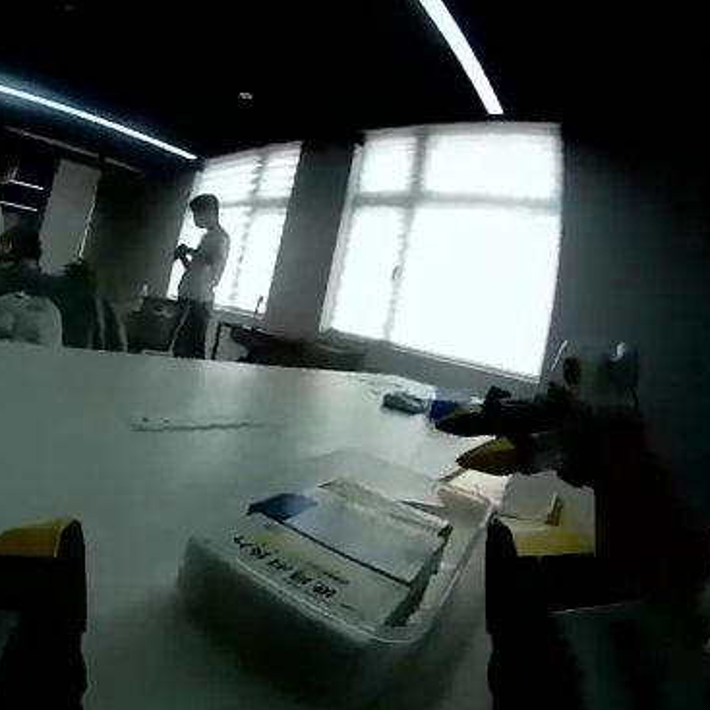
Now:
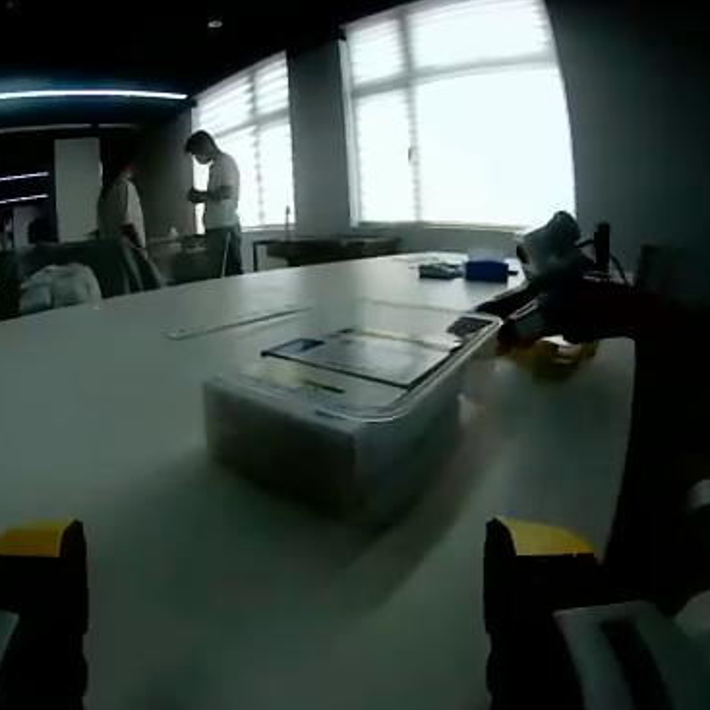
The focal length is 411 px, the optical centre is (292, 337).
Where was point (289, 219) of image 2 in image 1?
[259, 308]
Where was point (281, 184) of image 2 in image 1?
[260, 272]
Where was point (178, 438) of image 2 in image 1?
[145, 570]
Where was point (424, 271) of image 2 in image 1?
[389, 400]
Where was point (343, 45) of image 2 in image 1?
[358, 150]
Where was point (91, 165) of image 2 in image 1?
[87, 195]
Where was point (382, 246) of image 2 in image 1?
[345, 359]
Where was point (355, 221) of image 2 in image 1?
[323, 326]
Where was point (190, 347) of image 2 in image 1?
[151, 444]
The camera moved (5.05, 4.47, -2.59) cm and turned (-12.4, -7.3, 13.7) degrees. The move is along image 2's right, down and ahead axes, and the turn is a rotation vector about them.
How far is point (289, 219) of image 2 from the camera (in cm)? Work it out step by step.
Match in image 1: (259, 308)
Lens distortion: small
Without the rotation = (259, 308) rotated by (12.4, 7.3, -13.7) degrees = (294, 220)
Shift in x = 294 − 289 = 5 px, too small to triangulate
Estimated depth ≈ 391.8 cm
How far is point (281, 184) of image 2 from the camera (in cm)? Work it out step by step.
Match in image 1: (260, 272)
Lens distortion: too large to triangulate
Estimated depth ≈ 393.6 cm
